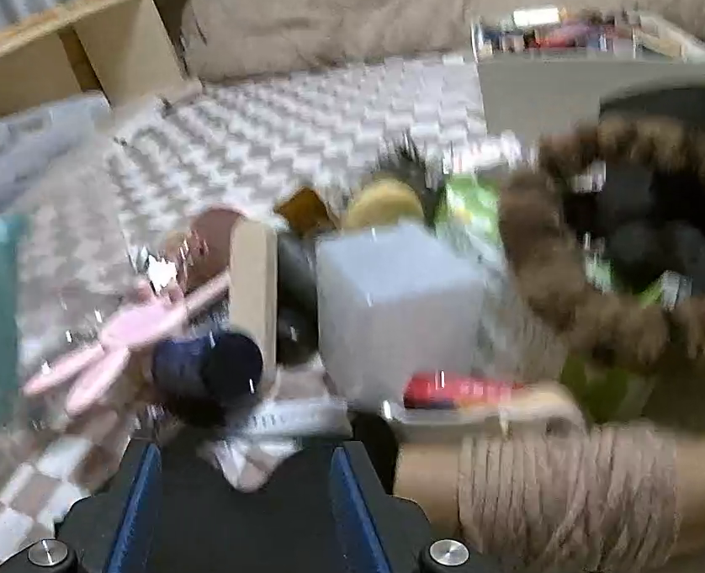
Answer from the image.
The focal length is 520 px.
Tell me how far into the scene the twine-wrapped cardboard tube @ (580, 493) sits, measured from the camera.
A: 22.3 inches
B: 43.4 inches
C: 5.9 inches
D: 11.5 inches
C
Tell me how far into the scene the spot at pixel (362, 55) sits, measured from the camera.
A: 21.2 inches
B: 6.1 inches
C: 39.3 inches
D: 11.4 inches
C
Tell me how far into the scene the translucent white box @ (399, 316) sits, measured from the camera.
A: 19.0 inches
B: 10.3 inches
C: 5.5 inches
B
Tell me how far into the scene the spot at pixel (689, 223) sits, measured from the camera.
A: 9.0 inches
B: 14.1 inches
A
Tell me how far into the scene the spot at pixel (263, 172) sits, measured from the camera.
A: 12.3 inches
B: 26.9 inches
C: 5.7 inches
B
